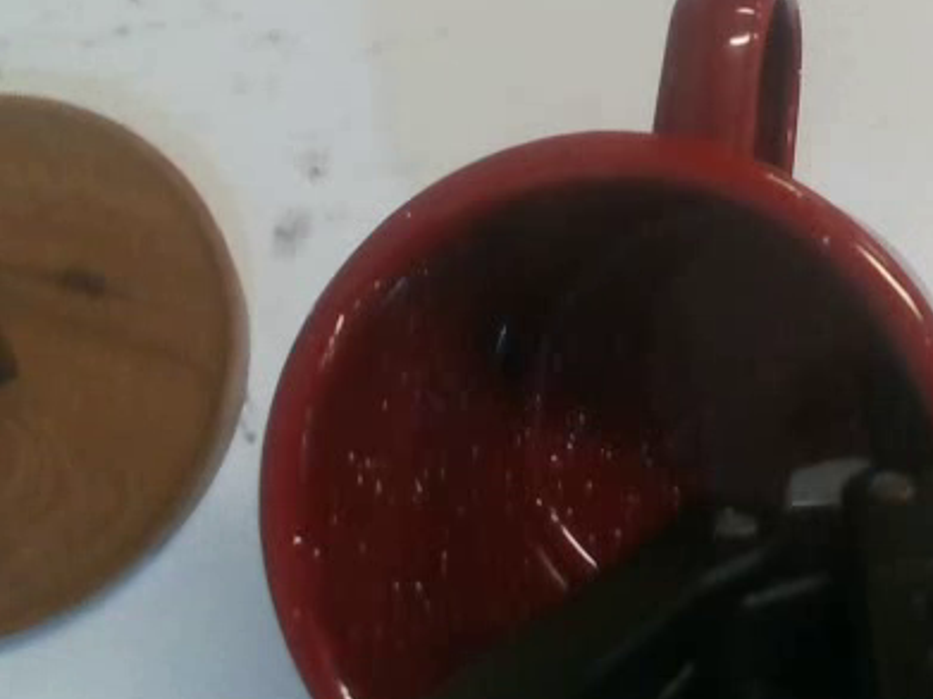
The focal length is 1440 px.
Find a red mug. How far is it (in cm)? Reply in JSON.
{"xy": [511, 437], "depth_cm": 22.6}
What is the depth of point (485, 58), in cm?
41.8
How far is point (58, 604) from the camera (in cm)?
36.4
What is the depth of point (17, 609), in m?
0.364
